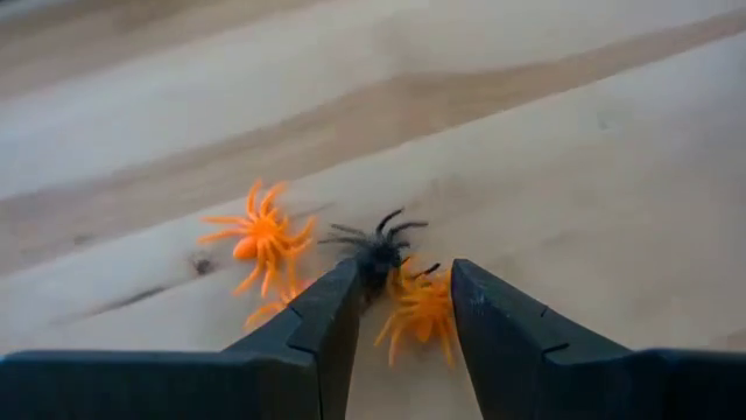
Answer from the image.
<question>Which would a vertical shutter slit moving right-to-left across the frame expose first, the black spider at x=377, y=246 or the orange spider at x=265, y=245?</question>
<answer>the black spider</answer>
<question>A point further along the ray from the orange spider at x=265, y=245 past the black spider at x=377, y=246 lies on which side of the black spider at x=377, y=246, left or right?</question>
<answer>right</answer>
